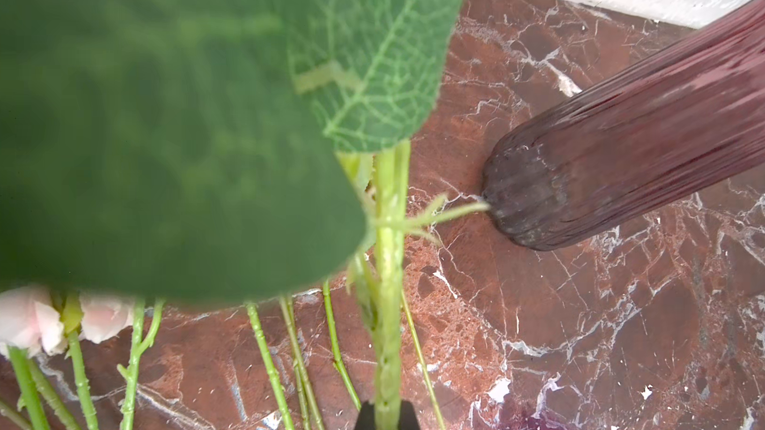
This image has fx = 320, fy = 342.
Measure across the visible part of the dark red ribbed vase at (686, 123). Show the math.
Physical span ≈ 6.7 cm
Edges: (647, 58), (720, 180)
Span in pixels = √((720 - 647)² + (180 - 58)²) = 142 px
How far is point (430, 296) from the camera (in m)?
0.253
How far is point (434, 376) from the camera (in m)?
0.243
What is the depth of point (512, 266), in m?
0.279
